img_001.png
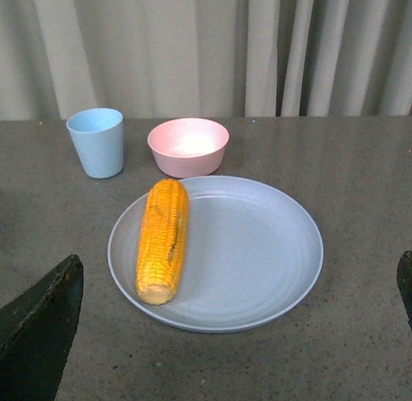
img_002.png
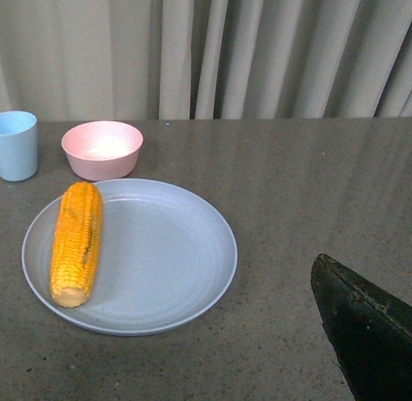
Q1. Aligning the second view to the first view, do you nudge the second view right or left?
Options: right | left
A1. right

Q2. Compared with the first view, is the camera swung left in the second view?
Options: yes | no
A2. no

